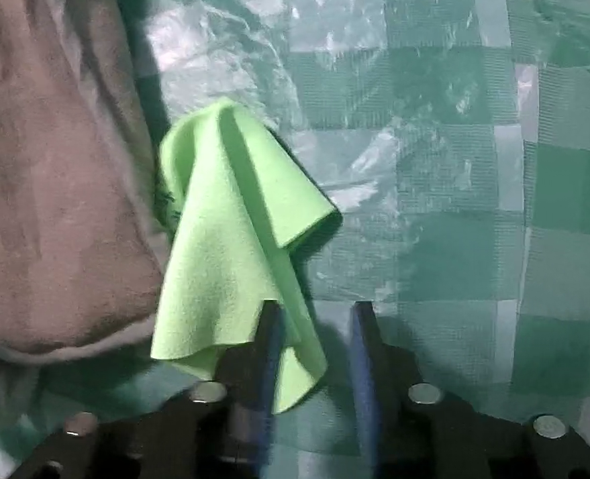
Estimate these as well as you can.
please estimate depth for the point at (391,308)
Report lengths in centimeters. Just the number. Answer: 13.4
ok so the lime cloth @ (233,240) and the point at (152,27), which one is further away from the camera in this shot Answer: point at (152,27)
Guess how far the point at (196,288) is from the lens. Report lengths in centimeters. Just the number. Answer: 12.5
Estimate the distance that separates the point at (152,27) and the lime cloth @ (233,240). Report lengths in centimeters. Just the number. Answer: 10.3
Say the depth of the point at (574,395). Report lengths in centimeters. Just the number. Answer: 11.8
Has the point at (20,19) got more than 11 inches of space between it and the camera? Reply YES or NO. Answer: NO
